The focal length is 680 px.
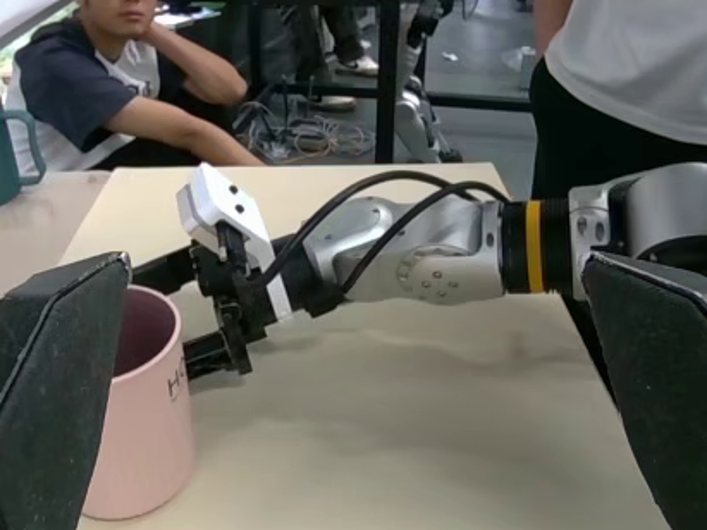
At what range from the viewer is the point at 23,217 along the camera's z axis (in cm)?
62.8

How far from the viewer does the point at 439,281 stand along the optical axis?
15.79 inches

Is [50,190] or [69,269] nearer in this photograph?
[69,269]

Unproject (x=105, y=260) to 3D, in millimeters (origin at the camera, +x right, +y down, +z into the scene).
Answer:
(-35, -1, 94)

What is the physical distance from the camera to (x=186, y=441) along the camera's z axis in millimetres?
349

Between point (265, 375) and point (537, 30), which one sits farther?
point (537, 30)

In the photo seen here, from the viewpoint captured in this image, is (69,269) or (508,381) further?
(508,381)

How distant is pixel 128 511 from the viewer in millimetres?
339

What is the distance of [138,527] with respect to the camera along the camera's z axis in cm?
34.0

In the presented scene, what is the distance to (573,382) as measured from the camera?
0.428 metres

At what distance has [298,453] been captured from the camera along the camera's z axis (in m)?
0.379

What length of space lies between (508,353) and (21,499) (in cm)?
40.6

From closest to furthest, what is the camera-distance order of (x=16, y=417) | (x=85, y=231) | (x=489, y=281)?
(x=16, y=417), (x=489, y=281), (x=85, y=231)

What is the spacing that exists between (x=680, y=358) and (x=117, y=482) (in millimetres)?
301

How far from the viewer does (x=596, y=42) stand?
2.357ft

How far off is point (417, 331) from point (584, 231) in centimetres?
13.1

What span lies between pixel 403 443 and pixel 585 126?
49.5cm

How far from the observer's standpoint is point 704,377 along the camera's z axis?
0.078m

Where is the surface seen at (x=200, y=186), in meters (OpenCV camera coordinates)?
(-0.084, -0.043, 0.369)

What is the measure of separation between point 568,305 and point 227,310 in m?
0.255

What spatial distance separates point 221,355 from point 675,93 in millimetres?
528

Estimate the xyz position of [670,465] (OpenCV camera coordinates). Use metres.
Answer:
(0.038, 0.024, 0.086)

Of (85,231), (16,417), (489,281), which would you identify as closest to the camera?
(16,417)
